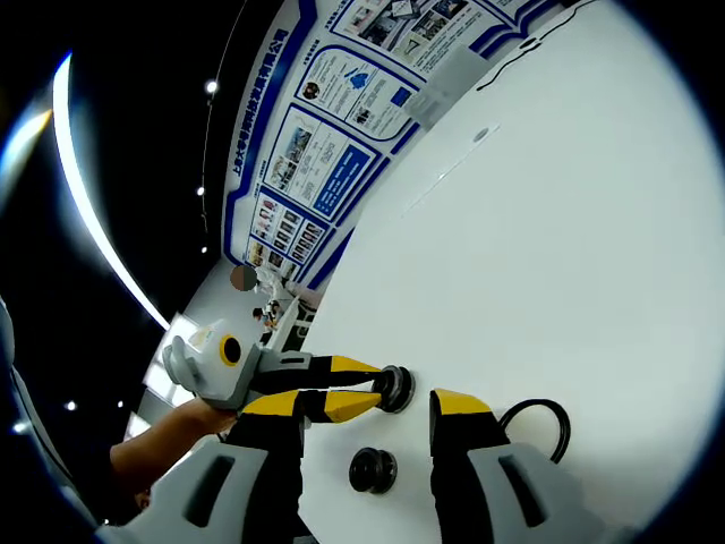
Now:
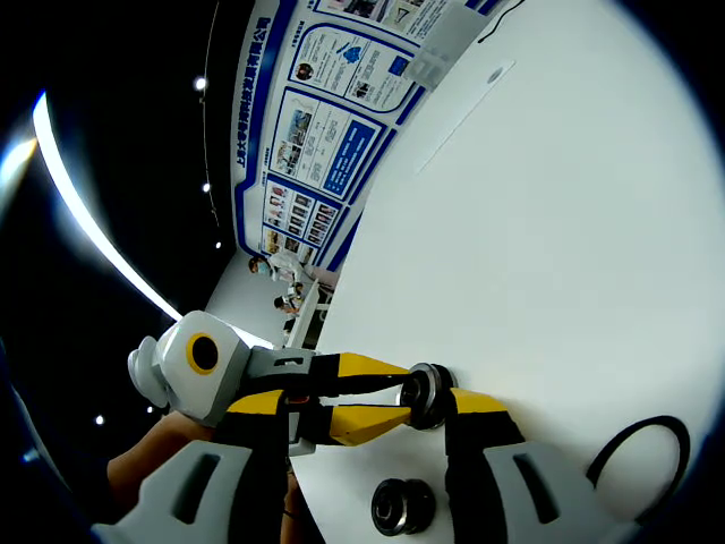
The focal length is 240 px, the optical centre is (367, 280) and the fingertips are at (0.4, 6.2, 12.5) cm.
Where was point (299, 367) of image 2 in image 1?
[301, 365]
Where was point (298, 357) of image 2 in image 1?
[300, 357]
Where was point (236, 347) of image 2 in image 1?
[251, 348]
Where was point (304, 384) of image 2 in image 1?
[305, 376]
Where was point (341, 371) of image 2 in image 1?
[333, 367]
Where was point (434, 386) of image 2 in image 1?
[398, 382]
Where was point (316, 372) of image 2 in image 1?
[314, 368]
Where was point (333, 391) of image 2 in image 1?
[327, 380]
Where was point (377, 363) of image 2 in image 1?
[359, 363]
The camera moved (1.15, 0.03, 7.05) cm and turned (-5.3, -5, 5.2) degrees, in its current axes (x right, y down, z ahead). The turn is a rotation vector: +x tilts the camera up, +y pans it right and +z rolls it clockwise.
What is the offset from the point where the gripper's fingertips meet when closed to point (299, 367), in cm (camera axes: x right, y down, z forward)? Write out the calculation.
Match in image 1: (301, 365)
Lens distortion: small
Without the rotation = (301, 365) rotated by (5.3, 5, -5.2) degrees = (331, 344)
Parallax in x = 331 − 299 = 32 px
Pixels from centre = 331 − 367 = -36 px
Depth = (focal length × move right − pixels from centre × move ahead) / parallax = (240 × 1.15 − (-36) × 7.05) / 32 = (276 − (-253.8)) / 32 = 529.8 / 32 = 16.6 cm
Right of the camera ≈ -5.0 cm
Down from the camera ≈ 6.5 cm
From the fingertips = (right, down, depth) − fingertips = (-5.0, 6.5, 16.6) − (0.4, 6.2, 12.5) = (-5.4, 0.3, 4.1) cm
Would the fingertips close on that exact spot? no
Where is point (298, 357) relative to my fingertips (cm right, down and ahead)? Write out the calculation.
Match in image 1: (300, 357)
Lens distortion: small
Without the rotation = (300, 357) rotated by (5.3, 5, -5.2) degrees = (329, 337)
Parallax in x = 329 − 298 = 31 px
Pixels from centre = 329 − 367 = -38 px
Depth = (focal length × move right − pixels from centre × move ahead) / parallax = (240 × 1.15 − (-38) × 7.05) / 31 = (276 − (-267.9)) / 31 = 543.9 / 31 = 17.5 cm
Right of the camera ≈ -5.3 cm
Down from the camera ≈ 6.0 cm
From the fingertips = (right, down, depth) − fingertips = (-5.3, 6.0, 17.5) − (0.4, 6.2, 12.5) = (-5.7, -0.2, 5.0) cm
Would the fingertips close on that exact spot? no
